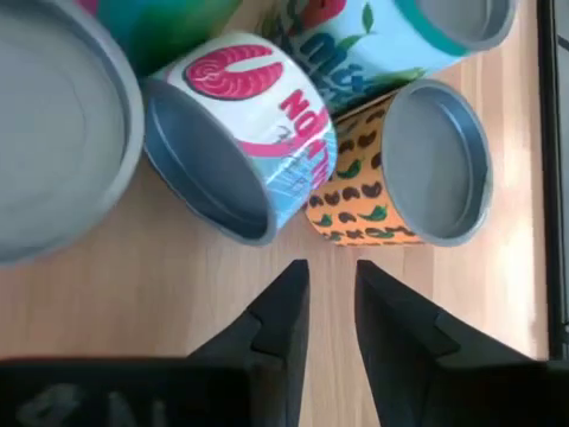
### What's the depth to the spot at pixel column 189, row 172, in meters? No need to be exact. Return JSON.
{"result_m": 0.13}

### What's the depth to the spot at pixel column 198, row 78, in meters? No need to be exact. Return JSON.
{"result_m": 0.11}

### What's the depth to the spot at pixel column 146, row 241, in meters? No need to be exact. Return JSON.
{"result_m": 0.15}

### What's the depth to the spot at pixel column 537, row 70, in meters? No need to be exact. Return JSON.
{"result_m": 0.59}

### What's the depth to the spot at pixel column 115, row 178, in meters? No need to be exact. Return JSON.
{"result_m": 0.09}

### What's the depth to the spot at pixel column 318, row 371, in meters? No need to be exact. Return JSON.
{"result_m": 0.17}

